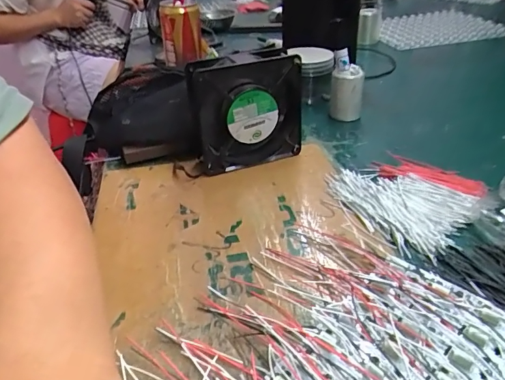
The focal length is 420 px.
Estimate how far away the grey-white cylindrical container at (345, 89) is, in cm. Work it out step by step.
Opposite edges: (350, 64), (344, 122)
Physical size ≈ 7.6 cm
Size in pixels = √((350 − 344)² + (122 − 64)²) = 58 px
Distance = focal length × physical size ÷ size in pixels = 420 × 7.6 ÷ 58 = 55.0 cm
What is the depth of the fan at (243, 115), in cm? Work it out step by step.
Opposite edges: (227, 57), (227, 171)
Physical size ≈ 12.8 cm
Size in pixels = 171 − 57 = 114 px
Distance = focal length × physical size ÷ size in pixels = 420 × 12.8 ÷ 114 = 47.2 cm
